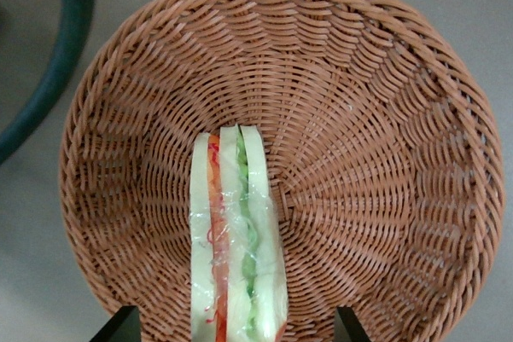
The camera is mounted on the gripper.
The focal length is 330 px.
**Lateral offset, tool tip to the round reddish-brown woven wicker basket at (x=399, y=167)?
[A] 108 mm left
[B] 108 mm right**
[B] 108 mm right

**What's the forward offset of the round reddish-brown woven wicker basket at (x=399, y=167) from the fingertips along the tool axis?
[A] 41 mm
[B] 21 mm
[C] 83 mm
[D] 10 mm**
[C] 83 mm

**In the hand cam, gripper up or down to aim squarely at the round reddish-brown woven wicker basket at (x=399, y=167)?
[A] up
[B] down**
[A] up

